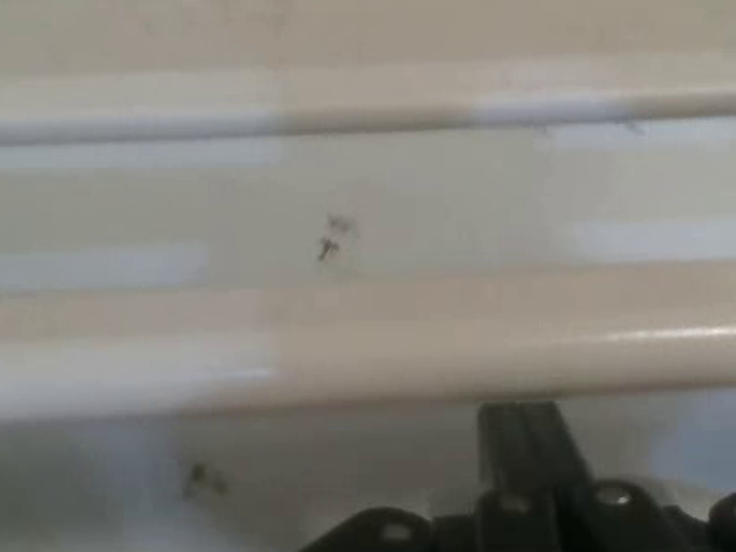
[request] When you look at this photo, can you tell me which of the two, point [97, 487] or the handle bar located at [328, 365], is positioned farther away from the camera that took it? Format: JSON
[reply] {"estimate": "point [97, 487]"}
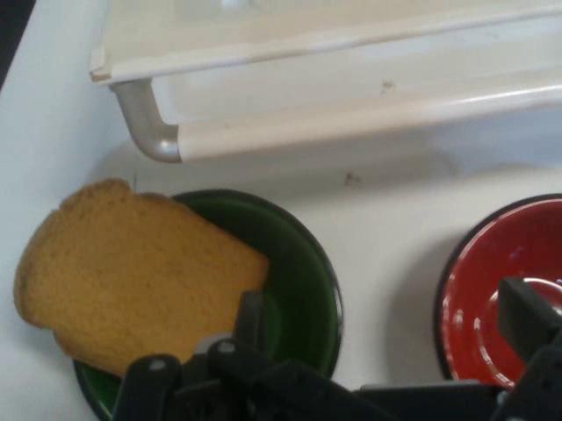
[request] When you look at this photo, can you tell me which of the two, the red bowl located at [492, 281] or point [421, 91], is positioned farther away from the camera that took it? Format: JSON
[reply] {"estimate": "red bowl located at [492, 281]"}
